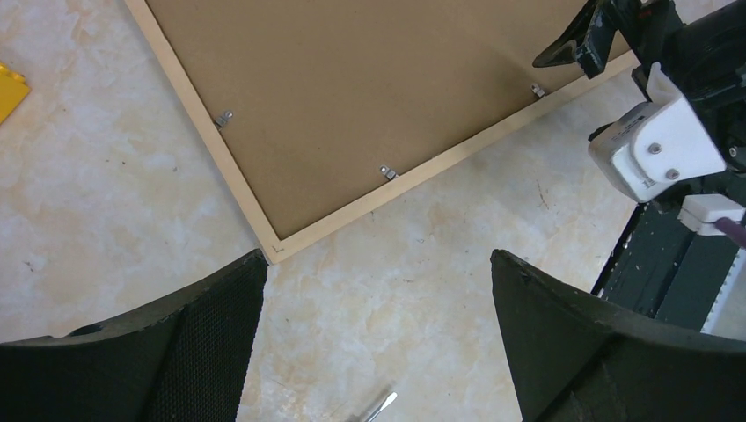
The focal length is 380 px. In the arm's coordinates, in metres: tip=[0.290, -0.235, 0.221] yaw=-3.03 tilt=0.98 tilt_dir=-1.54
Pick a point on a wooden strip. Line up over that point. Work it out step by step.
Wooden strip: pixel (558, 98)
Where the gripper would land: (355, 254)
Error right in the image ≈ 0.199 m
Error up in the image ≈ 0.154 m
Image right, in the arm's axes = (cos(yaw), sin(yaw)) = (cos(-3.03), sin(-3.03)) = (-0.994, -0.111)
Image up, in the arm's axes = (-sin(yaw), cos(yaw)) = (0.111, -0.994)
Move = error right * image right + error up * image up = 0.199 * (-0.994, -0.111) + 0.154 * (0.111, -0.994) = (-0.181, -0.175) m
New position = tip + move = (0.290, -0.235) + (-0.181, -0.175) = (0.109, -0.410) m
Length of the move = sqrt((-0.181)^2 + (-0.175)^2) = 0.252 m
Lined up already (within 0.02 m)? 0.252 >= 0.02, so no
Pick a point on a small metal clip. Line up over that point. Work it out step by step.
Small metal clip: pixel (387, 171)
Where the gripper would land: (355, 254)
Error right in the image ≈ 0.029 m
Error up in the image ≈ 0.075 m
Image right, in the arm's axes = (cos(yaw), sin(yaw)) = (cos(-3.03), sin(-3.03)) = (-0.994, -0.111)
Image up, in the arm's axes = (-sin(yaw), cos(yaw)) = (0.111, -0.994)
Move = error right * image right + error up * image up = 0.029 * (-0.994, -0.111) + 0.075 * (0.111, -0.994) = (-0.021, -0.078) m
New position = tip + move = (0.290, -0.235) + (-0.021, -0.078) = (0.269, -0.313) m
Length of the move = sqrt((-0.021)^2 + (-0.078)^2) = 0.081 m
Lined up already (within 0.02 m)? 0.081 >= 0.02, so no
